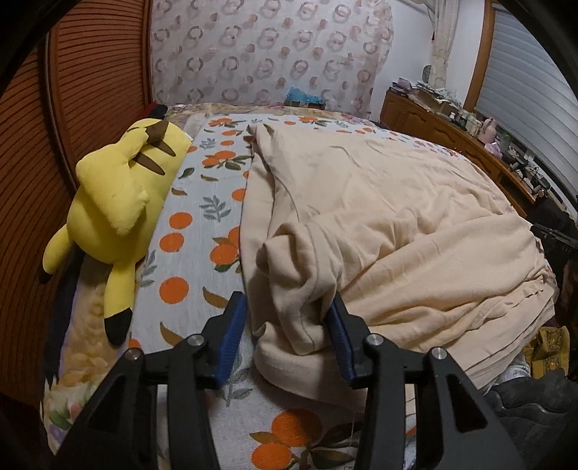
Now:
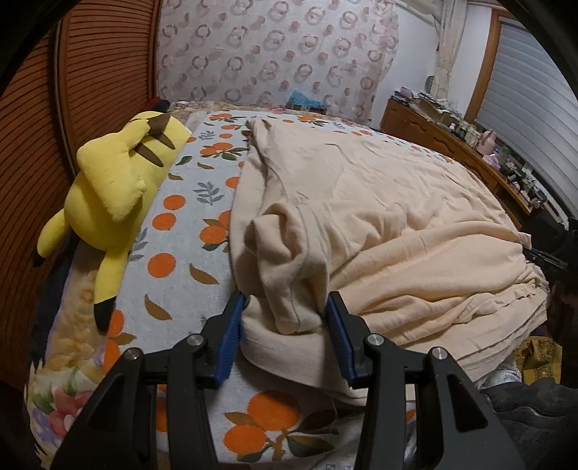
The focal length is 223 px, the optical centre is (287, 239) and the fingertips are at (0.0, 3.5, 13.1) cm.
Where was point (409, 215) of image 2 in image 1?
[420, 219]
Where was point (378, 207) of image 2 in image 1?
[388, 213]
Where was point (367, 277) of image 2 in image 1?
[383, 287]
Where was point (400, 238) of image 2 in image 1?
[412, 244]
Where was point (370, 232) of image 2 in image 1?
[383, 242]
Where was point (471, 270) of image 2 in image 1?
[483, 272]
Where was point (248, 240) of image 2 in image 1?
[260, 262]
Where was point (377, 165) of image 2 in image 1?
[383, 166]
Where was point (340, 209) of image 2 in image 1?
[351, 220]
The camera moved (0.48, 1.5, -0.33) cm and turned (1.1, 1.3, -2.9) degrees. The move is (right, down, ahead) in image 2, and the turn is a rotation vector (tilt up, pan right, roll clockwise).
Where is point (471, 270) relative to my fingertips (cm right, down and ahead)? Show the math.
Same point in image 1: (483, 272)
Lens distortion: too large to triangulate
Depth ≈ 14.6 cm
Right of the camera ≈ 16.4 cm
Down from the camera ≈ 2.8 cm
From the fingertips = (right, down, depth) − fingertips = (16.4, 2.8, 14.6) − (0.0, 3.5, 13.1) = (16.4, -0.7, 1.5) cm
Would the fingertips close on that exact spot? no
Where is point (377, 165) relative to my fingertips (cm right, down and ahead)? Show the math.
Same point in image 1: (383, 166)
Lens distortion: noticeable, but triangulation still works here
Corrected for the turn = (383, 166) rotated by (-1.1, -1.3, 2.9) degrees = (380, 176)
Parallax in y = 176 − 165 = 11 px
Pixels from centre = 176 − 239 = -63 px
Depth = (focal length × move down − pixels from centre × move ahead) ÷ parallax = (223 × 1.5 − (-63) × (-0.33)) ÷ 11 = (334.5 − 20.79) ÷ 11 = 313.71 ÷ 11 = 28.5 cm
Right of the camera ≈ 12.8 cm
Down from the camera ≈ -10.6 cm
From the fingertips = (right, down, depth) − fingertips = (12.8, -10.6, 28.5) − (0.0, 3.5, 13.1) = (12.8, -14.1, 15.4) cm
Would the fingertips close on that exact spot? no
